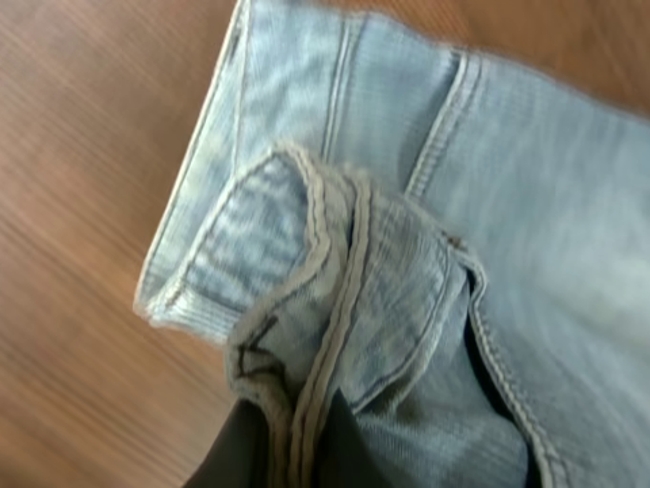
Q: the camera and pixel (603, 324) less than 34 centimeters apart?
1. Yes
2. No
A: 1. Yes
